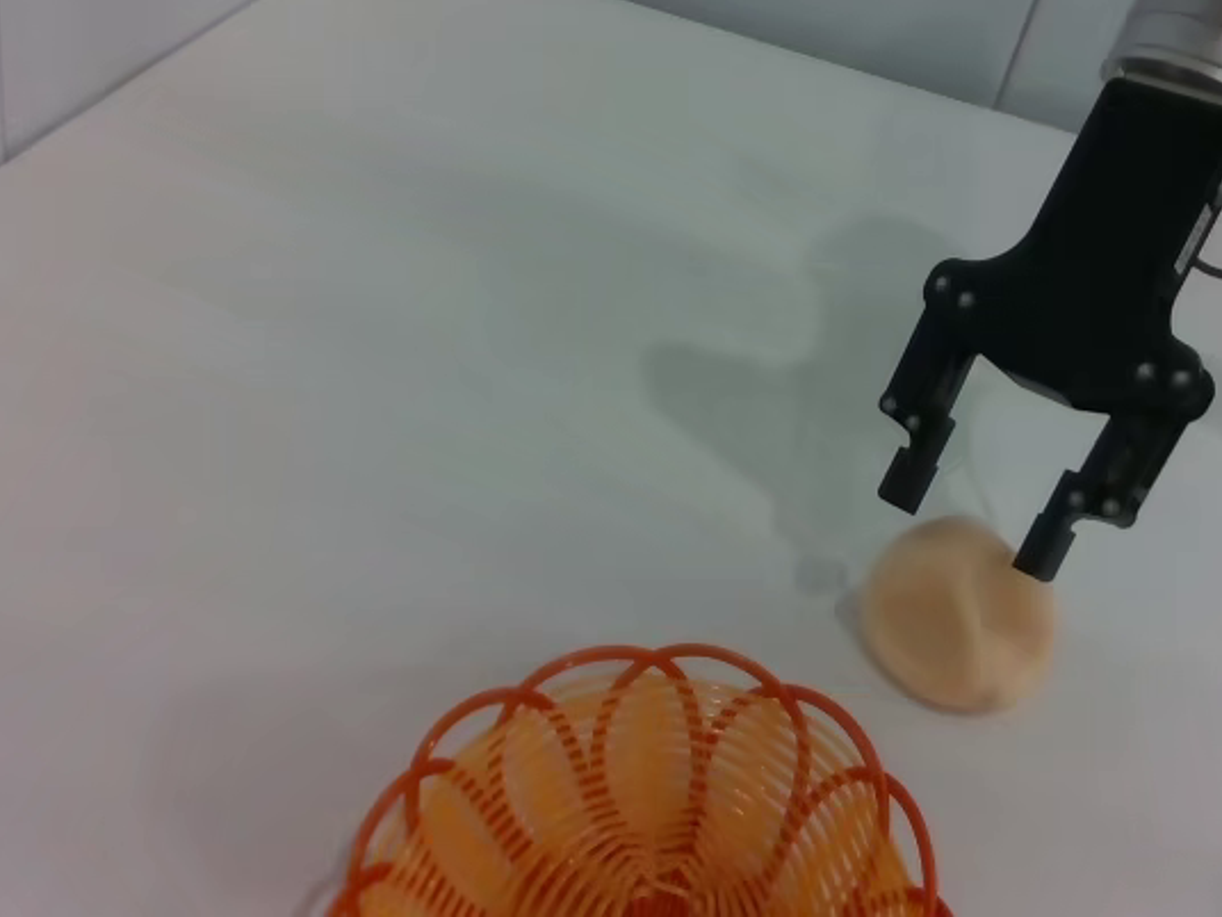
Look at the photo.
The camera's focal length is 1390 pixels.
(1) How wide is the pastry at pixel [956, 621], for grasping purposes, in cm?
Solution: 6.4 cm
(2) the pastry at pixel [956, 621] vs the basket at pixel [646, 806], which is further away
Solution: The pastry
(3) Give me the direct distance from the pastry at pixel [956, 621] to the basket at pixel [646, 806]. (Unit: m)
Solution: 0.124 m
